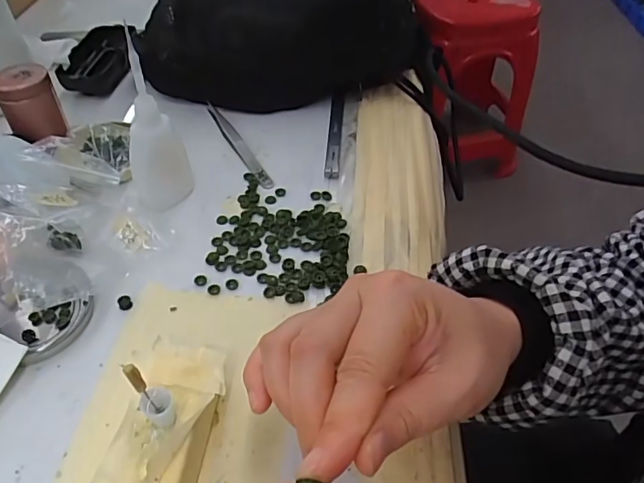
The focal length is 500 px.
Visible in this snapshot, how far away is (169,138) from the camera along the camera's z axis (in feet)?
1.156

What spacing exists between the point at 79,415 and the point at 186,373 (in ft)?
0.238

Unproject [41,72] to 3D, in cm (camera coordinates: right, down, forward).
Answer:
(-22.3, -13.4, 38.6)

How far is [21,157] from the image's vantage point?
34.5cm

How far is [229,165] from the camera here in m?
0.410

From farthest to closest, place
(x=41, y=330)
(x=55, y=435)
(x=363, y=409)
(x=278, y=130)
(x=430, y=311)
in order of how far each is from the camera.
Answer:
(x=278, y=130) > (x=41, y=330) > (x=55, y=435) > (x=430, y=311) > (x=363, y=409)

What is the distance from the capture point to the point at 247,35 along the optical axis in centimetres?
43.6

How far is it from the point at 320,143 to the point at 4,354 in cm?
28.5

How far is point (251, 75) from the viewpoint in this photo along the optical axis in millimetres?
476

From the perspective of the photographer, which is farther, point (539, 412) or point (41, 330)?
point (41, 330)

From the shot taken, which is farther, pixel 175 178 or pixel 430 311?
pixel 175 178

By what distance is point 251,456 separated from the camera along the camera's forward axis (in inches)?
9.52

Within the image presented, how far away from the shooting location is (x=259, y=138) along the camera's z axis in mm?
436

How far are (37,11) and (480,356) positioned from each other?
785 mm

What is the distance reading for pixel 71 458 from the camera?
0.236 metres

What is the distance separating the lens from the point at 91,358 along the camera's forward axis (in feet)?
0.911

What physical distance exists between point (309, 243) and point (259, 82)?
212 millimetres

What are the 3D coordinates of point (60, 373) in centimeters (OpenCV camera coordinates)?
(-15.2, 7.6, 27.0)

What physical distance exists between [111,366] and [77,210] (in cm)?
12.1

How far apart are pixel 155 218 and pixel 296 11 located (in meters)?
0.218

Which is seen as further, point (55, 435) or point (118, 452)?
point (55, 435)

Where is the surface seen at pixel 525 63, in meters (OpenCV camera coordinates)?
(0.567, -0.496, 1.534)

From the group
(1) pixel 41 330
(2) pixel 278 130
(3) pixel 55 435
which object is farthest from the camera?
(2) pixel 278 130
